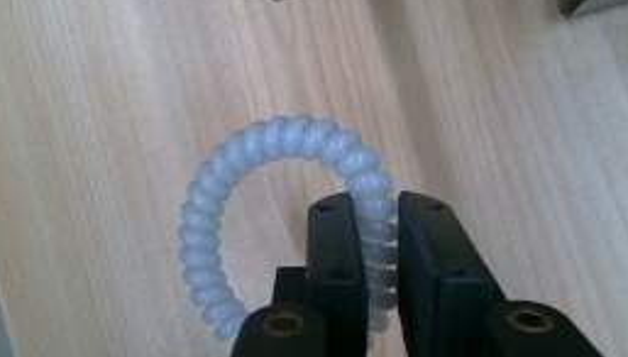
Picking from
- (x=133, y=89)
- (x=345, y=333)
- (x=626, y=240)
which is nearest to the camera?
(x=345, y=333)

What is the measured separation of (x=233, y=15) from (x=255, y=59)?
0.02 meters

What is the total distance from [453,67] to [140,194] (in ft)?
0.35

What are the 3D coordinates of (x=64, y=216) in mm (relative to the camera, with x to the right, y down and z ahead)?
(-82, 13, 178)

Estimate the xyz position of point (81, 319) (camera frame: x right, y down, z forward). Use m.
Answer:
(-0.076, 0.046, 0.175)

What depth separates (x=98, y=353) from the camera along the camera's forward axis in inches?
6.86

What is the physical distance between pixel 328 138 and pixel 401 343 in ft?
0.32

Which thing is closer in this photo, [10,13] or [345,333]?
[345,333]

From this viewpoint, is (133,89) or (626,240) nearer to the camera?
(626,240)

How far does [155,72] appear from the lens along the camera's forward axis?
176 mm

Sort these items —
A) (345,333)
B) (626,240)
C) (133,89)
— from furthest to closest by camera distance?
(133,89)
(626,240)
(345,333)

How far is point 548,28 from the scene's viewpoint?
0.528ft

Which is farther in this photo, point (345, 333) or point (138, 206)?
point (138, 206)

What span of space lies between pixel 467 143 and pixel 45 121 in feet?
0.45

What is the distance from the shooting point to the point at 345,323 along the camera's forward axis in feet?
0.24

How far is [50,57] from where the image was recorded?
0.18 m

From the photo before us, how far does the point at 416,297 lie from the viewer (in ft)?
0.26

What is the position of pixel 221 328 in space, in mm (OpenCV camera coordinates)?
(-17, 27, 95)

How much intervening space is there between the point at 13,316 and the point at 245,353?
15.0 cm

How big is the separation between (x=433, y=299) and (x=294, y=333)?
2.0cm

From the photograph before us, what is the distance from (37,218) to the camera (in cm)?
17.9

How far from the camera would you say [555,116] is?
160mm

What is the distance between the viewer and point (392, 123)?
6.53 inches
